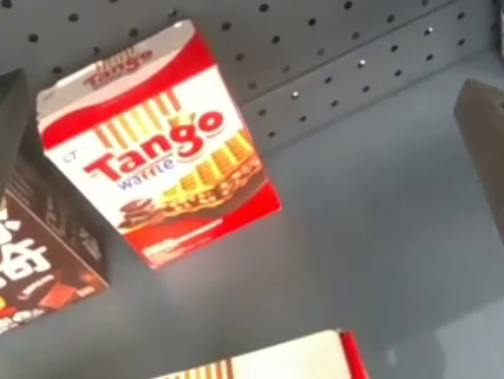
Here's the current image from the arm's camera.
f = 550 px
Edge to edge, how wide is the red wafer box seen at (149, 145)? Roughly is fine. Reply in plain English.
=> The red wafer box seen at (149, 145) is roughly 98 mm across.
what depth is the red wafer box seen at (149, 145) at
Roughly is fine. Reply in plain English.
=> The z-distance from the camera to the red wafer box seen at (149, 145) is 296 mm.
